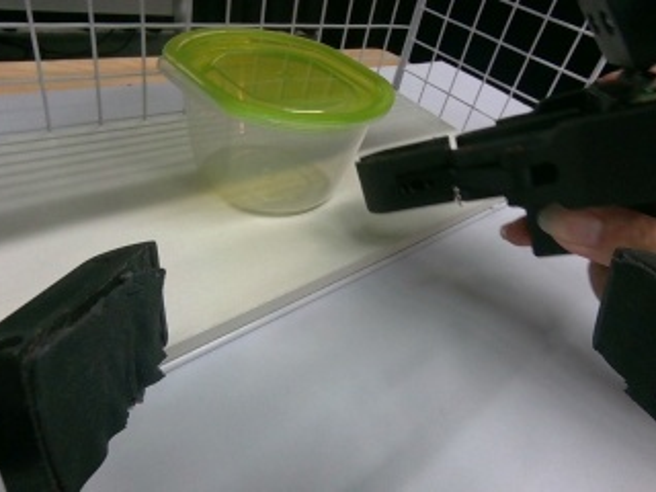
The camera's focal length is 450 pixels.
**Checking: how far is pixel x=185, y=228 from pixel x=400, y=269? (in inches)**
~4.4 inches

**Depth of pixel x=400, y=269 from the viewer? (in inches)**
~9.5 inches

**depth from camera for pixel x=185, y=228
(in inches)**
~8.1 inches

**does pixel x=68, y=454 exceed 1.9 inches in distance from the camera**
yes

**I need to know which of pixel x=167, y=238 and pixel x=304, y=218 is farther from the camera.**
pixel x=304, y=218

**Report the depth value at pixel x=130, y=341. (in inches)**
~3.0 inches

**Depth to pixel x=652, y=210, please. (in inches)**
~6.1 inches

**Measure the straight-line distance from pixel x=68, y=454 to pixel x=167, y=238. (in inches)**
~5.7 inches

